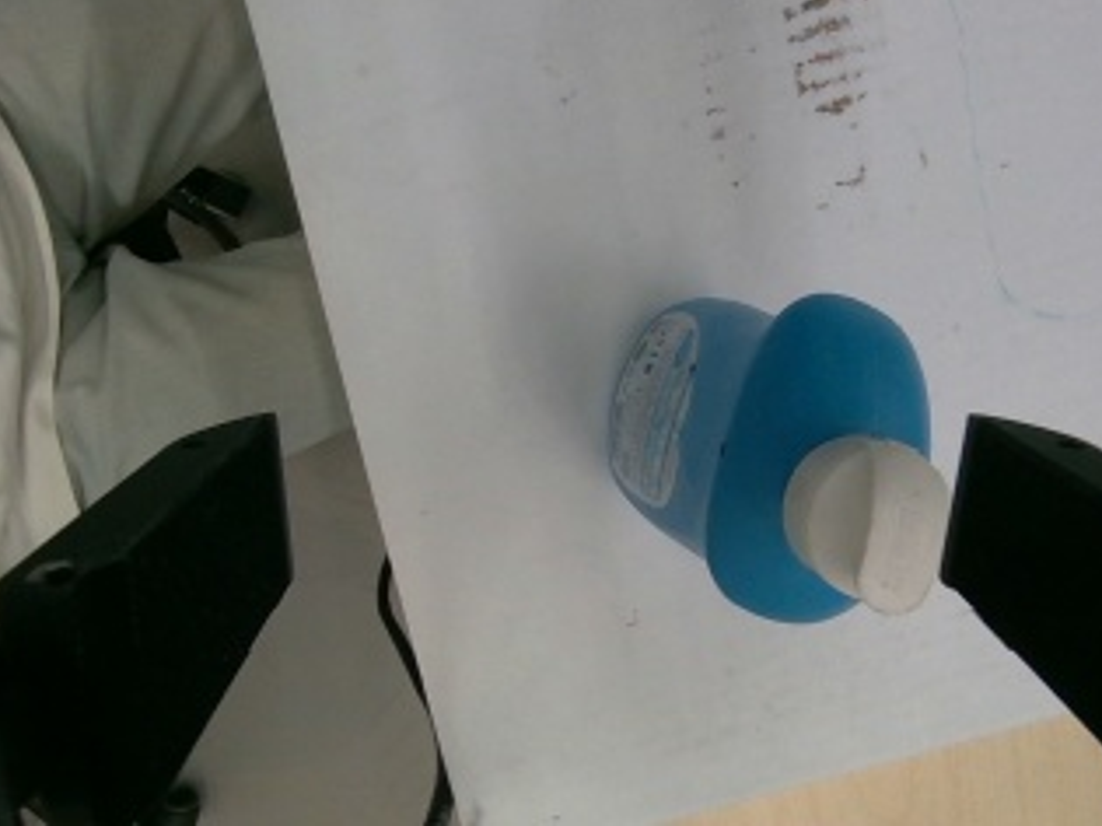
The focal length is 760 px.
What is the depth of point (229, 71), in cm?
46.4
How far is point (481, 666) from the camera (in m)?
0.351
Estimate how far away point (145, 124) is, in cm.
45.5
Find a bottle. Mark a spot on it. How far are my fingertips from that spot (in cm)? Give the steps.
Where the fingertips would meet: at (604, 449), depth ~ 11.2 cm
Bottle: at (771, 407), depth ~ 18.0 cm
Forward = object depth - fingertip depth = 18.0 - 11.2 = 6.8 cm
Right of the fingertips ~ 4.5 cm
Down from the fingertips ~ -0.6 cm
Total distance = sqrt(forward**2 + right**2 + down**2) = sqrt(6.8**2 + 4.5**2 + (-0.6)**2) = 8.2 cm
